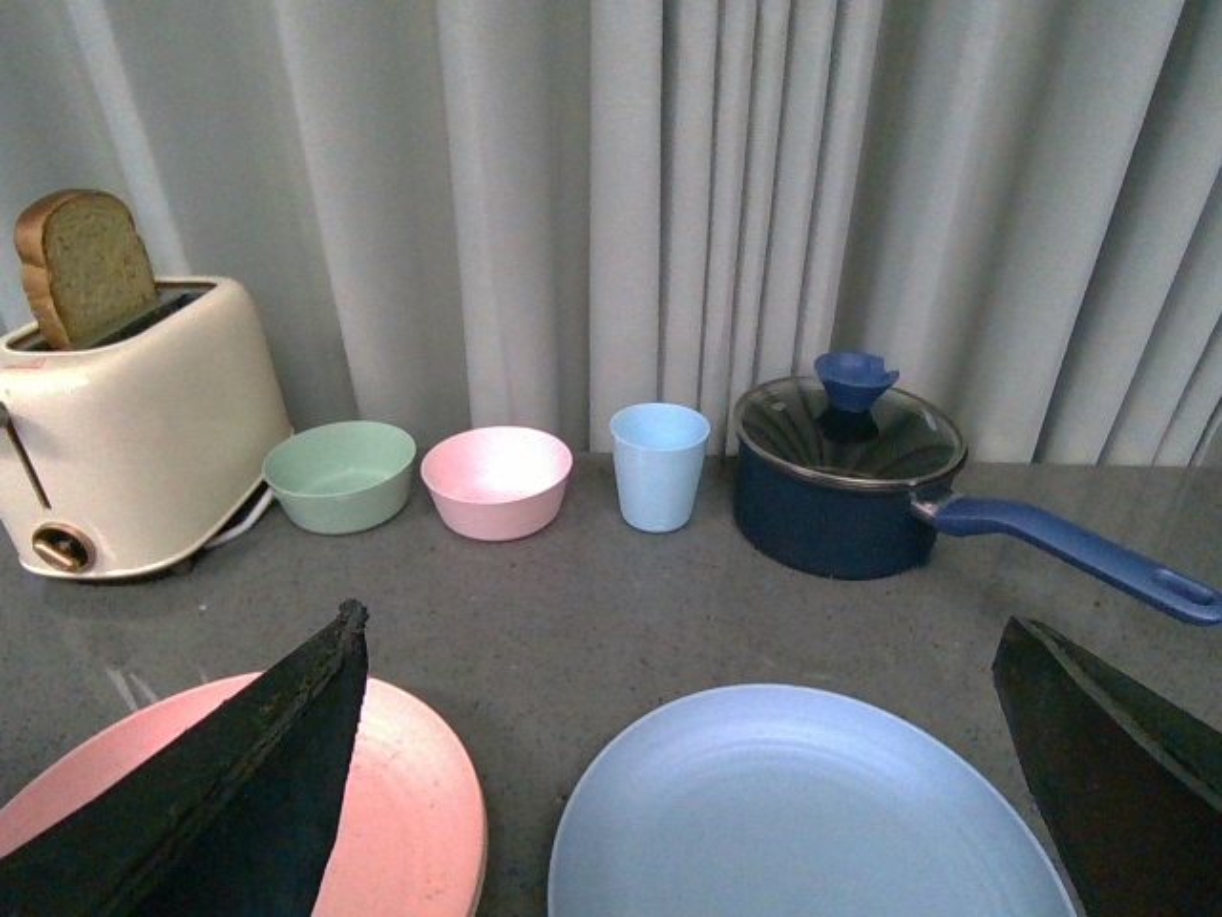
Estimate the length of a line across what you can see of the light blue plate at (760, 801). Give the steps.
Physical size ≈ 20.9 cm
Edges: (569, 800), (1003, 800)
Size in the image = 1003 − 569 = 434 px
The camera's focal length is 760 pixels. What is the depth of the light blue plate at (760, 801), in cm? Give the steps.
Distance from the camera = focal length × physical size ÷ size in the image = 760 × 20.9 ÷ 434 = 36.6 cm
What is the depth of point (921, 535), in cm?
53.1
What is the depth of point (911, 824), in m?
0.371
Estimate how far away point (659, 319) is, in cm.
63.5
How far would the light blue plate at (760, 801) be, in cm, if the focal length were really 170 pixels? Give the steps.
Distance from the camera = focal length × physical size ÷ size in the image = 170 × 20.9 ÷ 434 = 8.2 cm
